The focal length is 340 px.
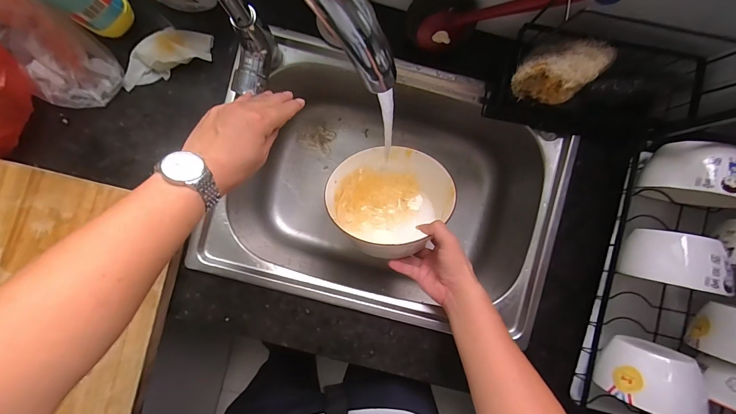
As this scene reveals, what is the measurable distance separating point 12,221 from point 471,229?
28.76 inches

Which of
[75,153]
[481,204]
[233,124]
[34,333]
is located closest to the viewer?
[34,333]

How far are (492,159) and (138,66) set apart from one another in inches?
24.27

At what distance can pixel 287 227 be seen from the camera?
68.1 centimetres

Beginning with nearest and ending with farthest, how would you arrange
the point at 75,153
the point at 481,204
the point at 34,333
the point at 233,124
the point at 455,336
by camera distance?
the point at 34,333, the point at 233,124, the point at 455,336, the point at 75,153, the point at 481,204

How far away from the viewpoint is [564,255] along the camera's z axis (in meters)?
0.541

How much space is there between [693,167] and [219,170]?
1.717 feet

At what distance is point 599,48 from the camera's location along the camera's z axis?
387 millimetres

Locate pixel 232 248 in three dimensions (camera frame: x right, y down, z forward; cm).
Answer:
(-20.4, 6.2, 51.9)

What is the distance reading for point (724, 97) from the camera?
0.384 m

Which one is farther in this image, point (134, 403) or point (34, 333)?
point (134, 403)

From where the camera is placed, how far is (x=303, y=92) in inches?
25.61

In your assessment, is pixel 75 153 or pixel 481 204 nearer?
pixel 75 153

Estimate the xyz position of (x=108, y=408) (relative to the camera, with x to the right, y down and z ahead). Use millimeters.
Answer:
(-364, 283, 484)

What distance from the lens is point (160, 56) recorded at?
1.595ft

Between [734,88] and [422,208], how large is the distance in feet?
1.309

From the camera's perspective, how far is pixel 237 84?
0.457 meters

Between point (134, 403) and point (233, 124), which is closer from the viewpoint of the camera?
point (233, 124)

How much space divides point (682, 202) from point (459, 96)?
1.093 ft

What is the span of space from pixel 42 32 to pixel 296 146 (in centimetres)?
39.2

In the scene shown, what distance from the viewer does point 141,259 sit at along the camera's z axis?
0.273 meters

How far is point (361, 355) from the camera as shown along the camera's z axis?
0.523 meters

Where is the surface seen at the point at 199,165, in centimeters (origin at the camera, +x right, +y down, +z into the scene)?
(-16.1, -3.9, 32.9)
